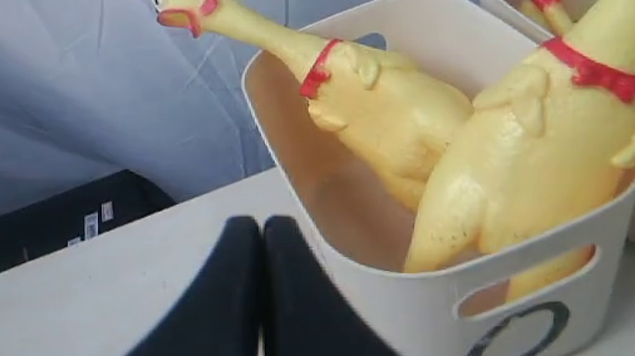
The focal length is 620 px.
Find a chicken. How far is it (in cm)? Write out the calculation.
Position in the image: (550, 142)
Opposite edges: (510, 72), (619, 183)
Size in pixels = √((619 - 510)² + (183 - 72)²) = 156 px
True size ≈ 7.4 cm
Distance = focal length × true size / size in pixels = 620 × 7.4 / 156 = 29.4 cm
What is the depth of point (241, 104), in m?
0.73
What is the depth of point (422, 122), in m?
0.41
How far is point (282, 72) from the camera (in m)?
0.48
